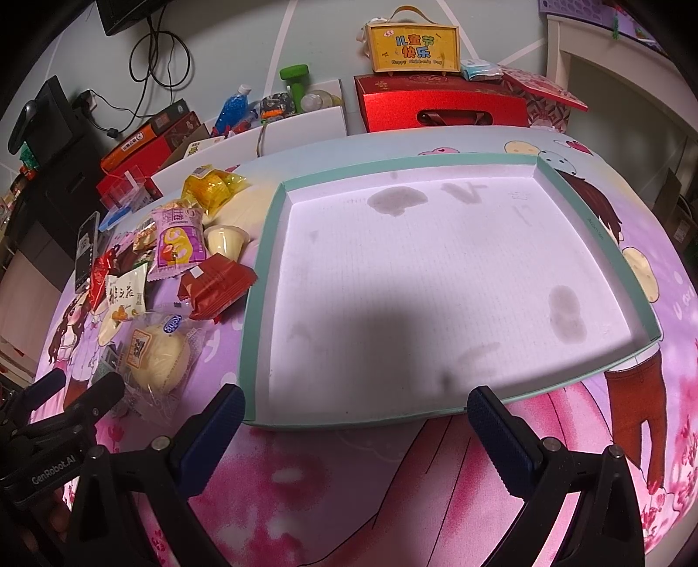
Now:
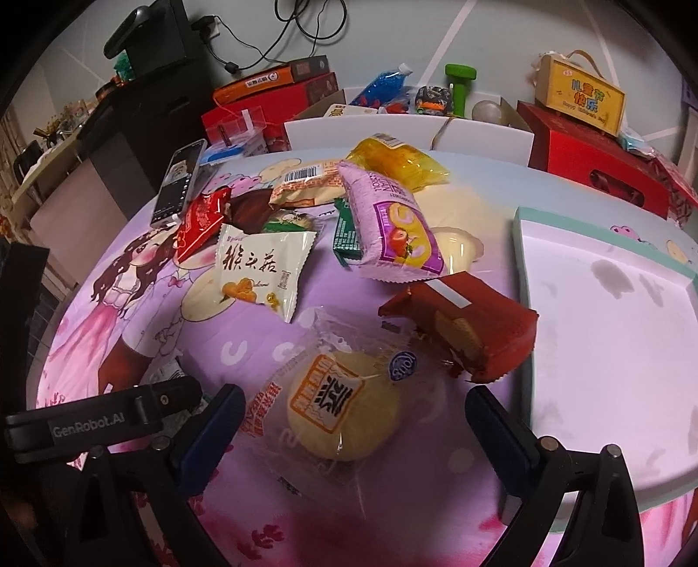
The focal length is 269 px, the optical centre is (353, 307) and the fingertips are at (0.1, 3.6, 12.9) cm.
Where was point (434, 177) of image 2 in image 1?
[238, 186]
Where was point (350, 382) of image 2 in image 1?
[144, 338]
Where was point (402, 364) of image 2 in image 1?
[172, 323]
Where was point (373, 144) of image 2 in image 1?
[190, 180]
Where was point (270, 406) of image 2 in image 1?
[120, 366]
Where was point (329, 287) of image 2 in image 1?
[165, 293]
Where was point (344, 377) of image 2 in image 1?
[142, 337]
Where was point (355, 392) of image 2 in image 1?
[146, 343]
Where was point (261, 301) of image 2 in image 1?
[130, 316]
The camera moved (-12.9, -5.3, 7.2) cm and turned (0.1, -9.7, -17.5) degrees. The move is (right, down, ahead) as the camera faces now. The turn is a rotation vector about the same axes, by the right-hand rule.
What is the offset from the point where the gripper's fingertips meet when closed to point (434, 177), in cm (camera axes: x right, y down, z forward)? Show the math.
Same point in image 1: (238, 186)
Lens distortion: too large to triangulate
Estimated depth ≈ 24.8 cm
Right of the camera ≈ 8.4 cm
Down from the camera ≈ -13.5 cm
From the fingertips = (right, down, depth) - fingertips = (8.4, -13.5, 24.8) - (0.1, 3.6, 12.9) = (8.3, -17.1, 11.9) cm
Between the fingers? no
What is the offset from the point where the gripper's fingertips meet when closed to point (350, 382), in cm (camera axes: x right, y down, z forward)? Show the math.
Same point in image 1: (144, 338)
Lens distortion: too large to triangulate
Estimated depth ≈ 11.2 cm
Right of the camera = (x - centre x) · depth / focal length = (350 - 353) · 11.2 / 269 = -0.1 cm
Down from the camera = (y - centre y) · depth / focal length = (382 - 307) · 11.2 / 269 = 3.1 cm
From the fingertips = (right, down, depth) - fingertips = (-0.1, 3.1, 11.2) - (0.1, 3.6, 12.9) = (-0.2, -0.5, -1.7) cm
Between the fingers? yes
